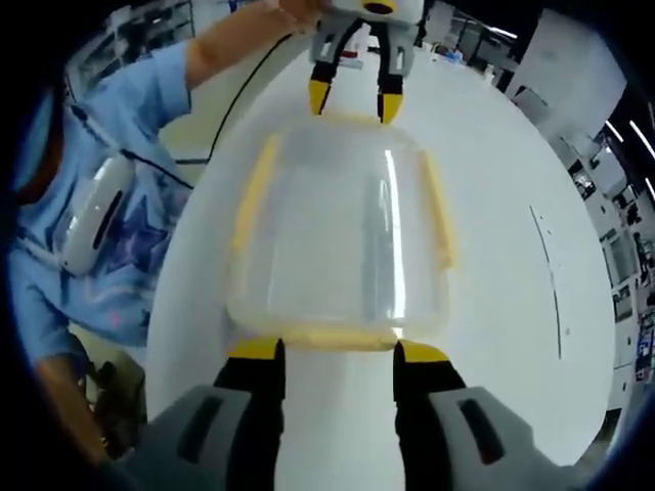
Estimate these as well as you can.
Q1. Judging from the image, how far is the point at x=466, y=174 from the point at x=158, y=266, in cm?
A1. 49.2 cm.

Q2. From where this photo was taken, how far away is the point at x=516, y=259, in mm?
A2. 236 mm.

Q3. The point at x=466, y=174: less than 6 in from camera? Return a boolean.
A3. False

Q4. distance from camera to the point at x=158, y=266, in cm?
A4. 22.4 cm.

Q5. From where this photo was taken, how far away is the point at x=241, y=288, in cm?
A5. 18.4 cm.

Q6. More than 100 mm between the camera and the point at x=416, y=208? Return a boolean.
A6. True

